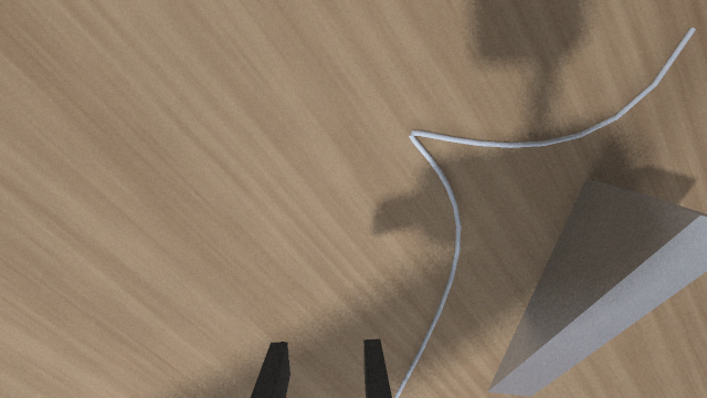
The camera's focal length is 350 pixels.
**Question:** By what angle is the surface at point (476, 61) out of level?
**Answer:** 0°

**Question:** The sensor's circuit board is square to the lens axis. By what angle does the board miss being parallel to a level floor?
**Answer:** 20°

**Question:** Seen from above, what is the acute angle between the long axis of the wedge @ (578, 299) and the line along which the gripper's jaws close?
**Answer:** 73°

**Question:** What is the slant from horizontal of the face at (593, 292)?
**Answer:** 90°

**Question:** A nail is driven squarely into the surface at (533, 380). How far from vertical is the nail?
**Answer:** 21°

